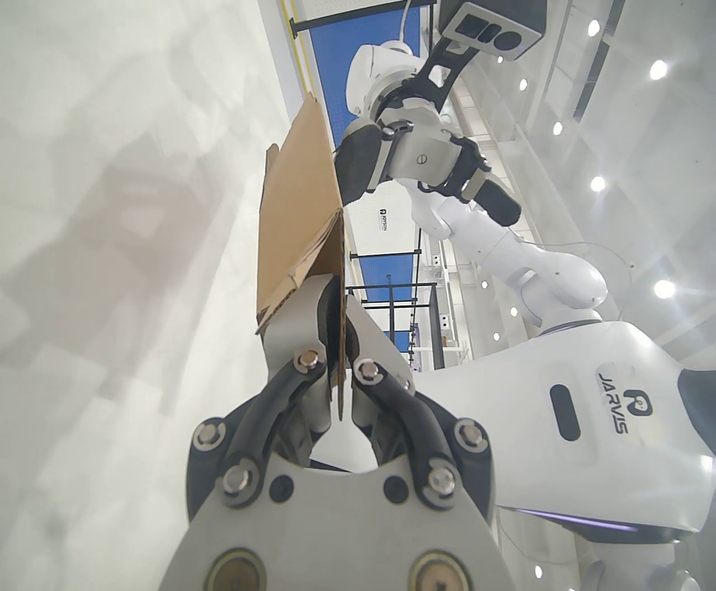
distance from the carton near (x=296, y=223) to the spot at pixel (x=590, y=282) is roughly 55.1 cm
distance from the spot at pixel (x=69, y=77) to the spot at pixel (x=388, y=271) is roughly 408.9 cm
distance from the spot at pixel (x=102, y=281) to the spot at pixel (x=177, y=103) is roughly 17.0 cm
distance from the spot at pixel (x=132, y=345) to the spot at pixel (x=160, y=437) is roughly 7.8 cm
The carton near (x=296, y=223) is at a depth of 10.9 cm.
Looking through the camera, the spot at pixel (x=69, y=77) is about 13.4 cm away.
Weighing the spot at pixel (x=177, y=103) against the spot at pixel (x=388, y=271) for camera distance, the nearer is the spot at pixel (x=177, y=103).
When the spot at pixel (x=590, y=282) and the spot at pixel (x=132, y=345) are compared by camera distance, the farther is the spot at pixel (x=590, y=282).
